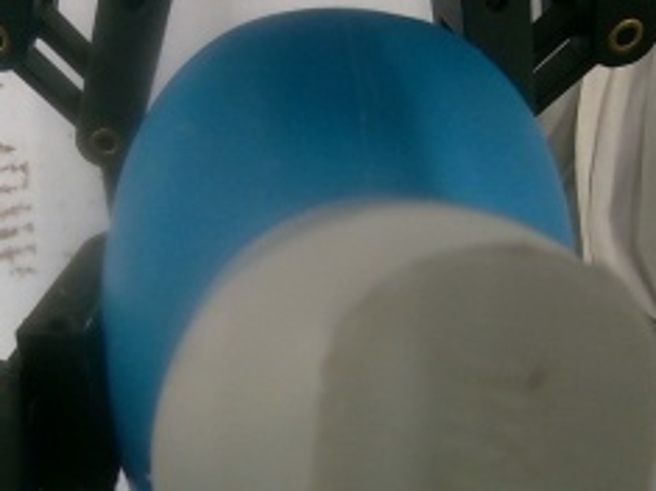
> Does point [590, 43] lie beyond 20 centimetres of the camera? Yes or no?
No.
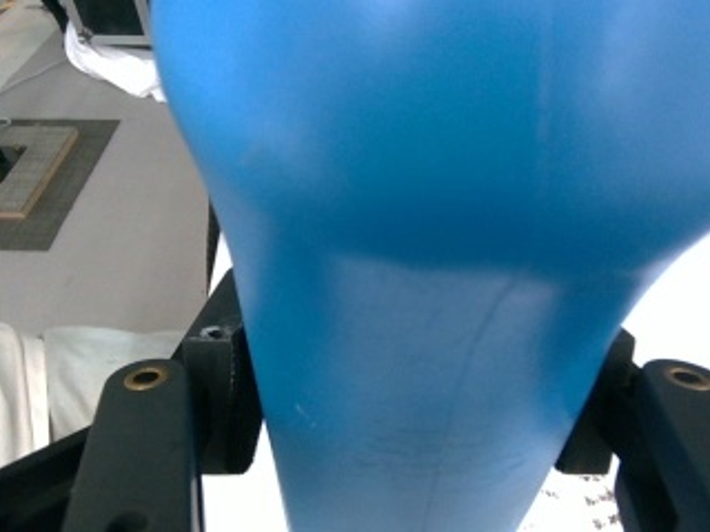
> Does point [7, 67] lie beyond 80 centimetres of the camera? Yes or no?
Yes.
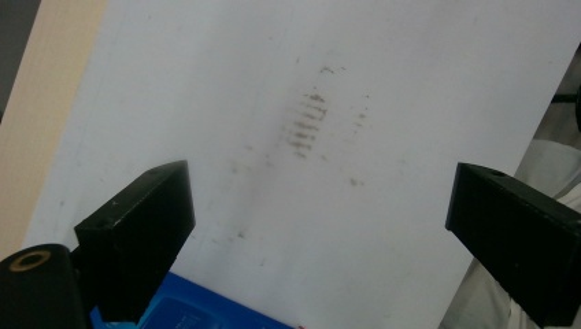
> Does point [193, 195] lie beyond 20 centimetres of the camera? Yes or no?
Yes.
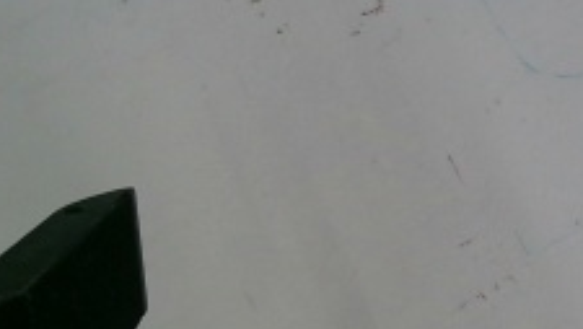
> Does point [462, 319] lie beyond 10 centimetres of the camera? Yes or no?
Yes.
